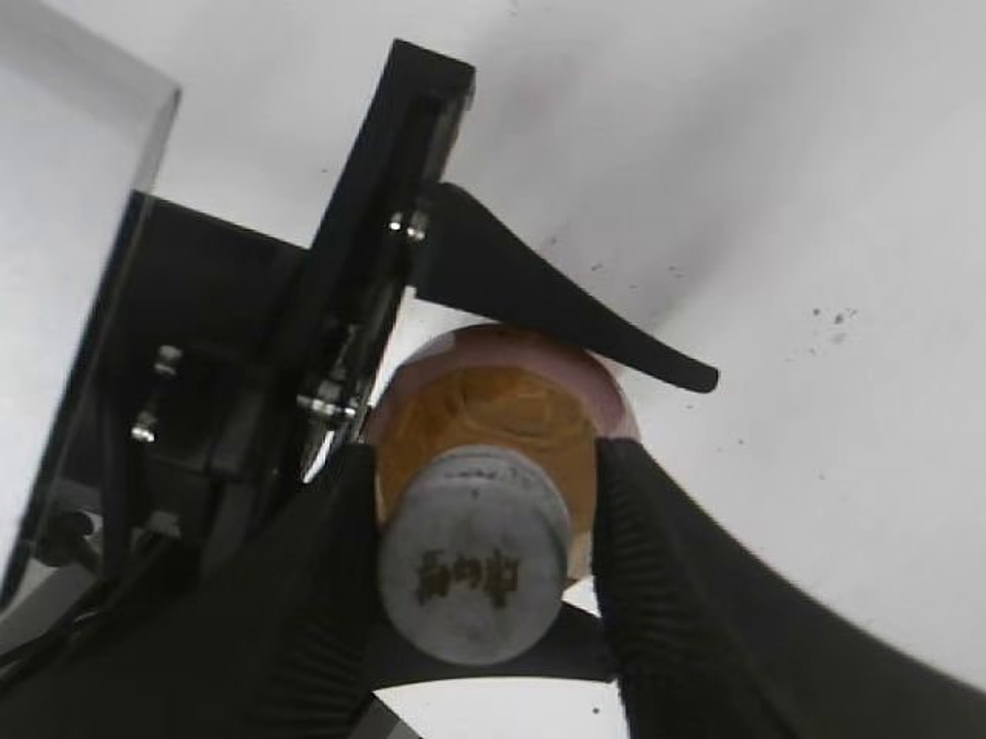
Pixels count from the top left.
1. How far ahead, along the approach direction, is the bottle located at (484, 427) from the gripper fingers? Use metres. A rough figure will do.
about 0.02 m
